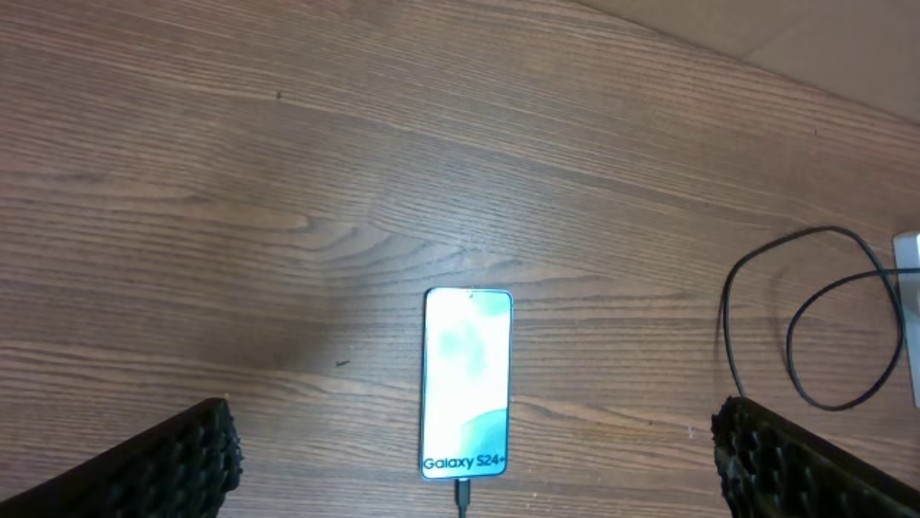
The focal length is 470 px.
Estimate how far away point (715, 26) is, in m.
0.45
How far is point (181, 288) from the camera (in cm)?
34.6
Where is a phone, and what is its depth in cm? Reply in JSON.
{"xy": [467, 314], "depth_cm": 39.2}
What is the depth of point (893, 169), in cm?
54.6
